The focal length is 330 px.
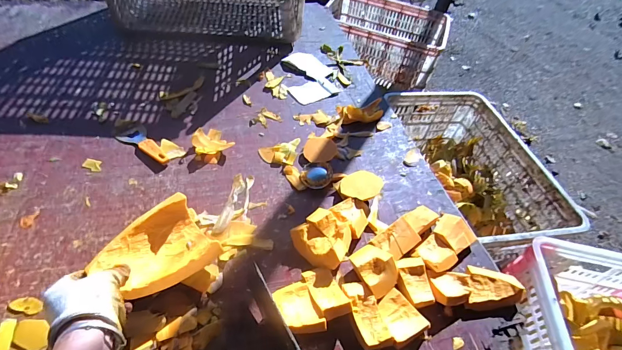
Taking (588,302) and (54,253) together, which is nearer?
(54,253)

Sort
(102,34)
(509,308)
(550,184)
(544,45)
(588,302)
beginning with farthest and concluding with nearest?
(544,45)
(102,34)
(550,184)
(588,302)
(509,308)

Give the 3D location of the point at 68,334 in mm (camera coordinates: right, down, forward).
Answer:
(-232, 153, 312)

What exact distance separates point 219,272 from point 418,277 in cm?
31.3

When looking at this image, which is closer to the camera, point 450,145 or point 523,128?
point 450,145

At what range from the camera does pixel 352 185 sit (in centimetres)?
62.6

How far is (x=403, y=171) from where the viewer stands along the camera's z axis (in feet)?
2.283

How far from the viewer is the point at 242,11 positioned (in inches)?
43.50

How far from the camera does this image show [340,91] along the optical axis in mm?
876

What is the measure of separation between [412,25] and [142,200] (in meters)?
1.498

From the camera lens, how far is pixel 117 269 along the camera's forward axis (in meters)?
0.405

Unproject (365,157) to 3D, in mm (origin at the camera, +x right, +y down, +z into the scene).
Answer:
(119, -39, 719)

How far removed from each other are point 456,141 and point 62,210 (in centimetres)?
115.1

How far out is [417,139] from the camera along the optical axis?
3.862 feet

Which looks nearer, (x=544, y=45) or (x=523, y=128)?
(x=523, y=128)

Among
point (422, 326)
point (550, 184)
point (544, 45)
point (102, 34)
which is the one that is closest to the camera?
point (422, 326)

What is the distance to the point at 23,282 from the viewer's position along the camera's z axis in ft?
1.524

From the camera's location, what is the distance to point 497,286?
52.1cm

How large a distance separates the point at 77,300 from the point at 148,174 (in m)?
0.312

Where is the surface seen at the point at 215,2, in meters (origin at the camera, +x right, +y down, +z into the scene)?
(-0.333, -0.598, 1.132)

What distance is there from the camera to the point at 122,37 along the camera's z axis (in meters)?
0.937

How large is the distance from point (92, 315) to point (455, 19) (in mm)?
2556

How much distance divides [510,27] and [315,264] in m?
2.373
